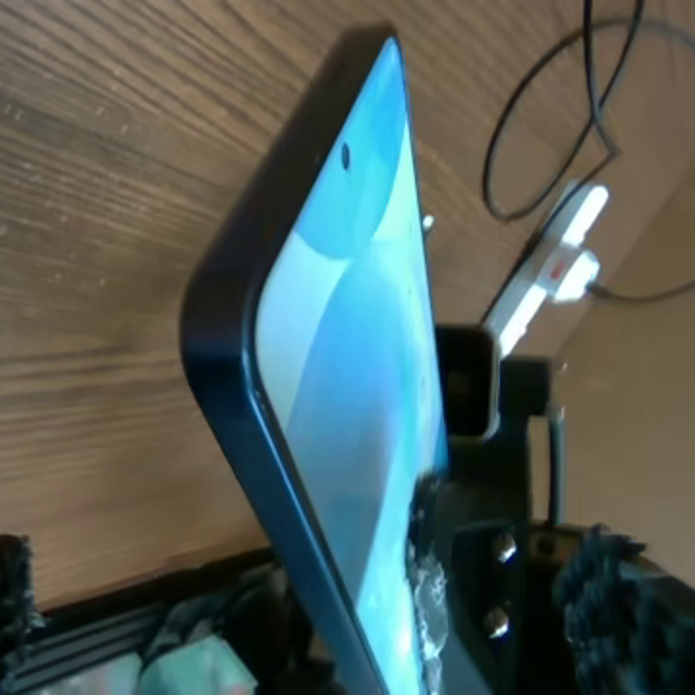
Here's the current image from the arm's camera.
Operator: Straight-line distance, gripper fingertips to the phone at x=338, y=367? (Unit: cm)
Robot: 3.5 cm
